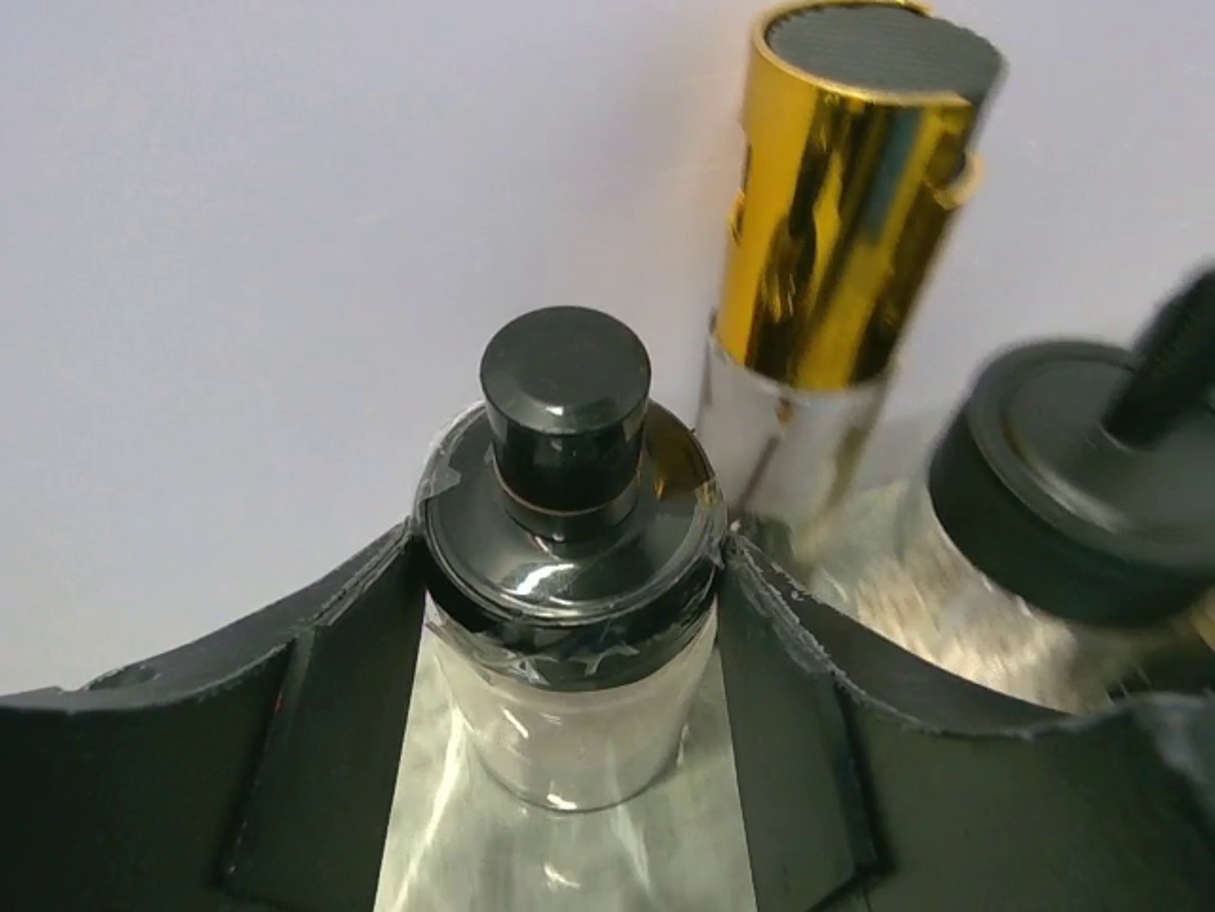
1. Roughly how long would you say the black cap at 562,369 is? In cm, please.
3.1 cm
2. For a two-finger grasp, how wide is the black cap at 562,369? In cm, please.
2.2 cm
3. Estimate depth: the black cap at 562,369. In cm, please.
10.4 cm
